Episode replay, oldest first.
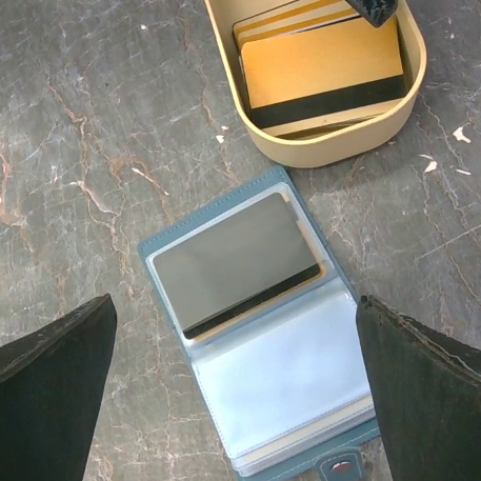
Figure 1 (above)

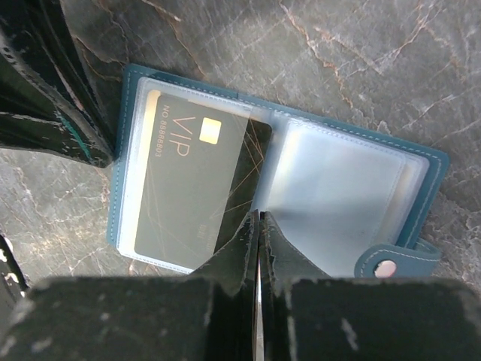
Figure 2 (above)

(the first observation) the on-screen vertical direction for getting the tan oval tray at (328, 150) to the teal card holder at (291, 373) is down
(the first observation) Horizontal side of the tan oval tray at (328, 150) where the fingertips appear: left
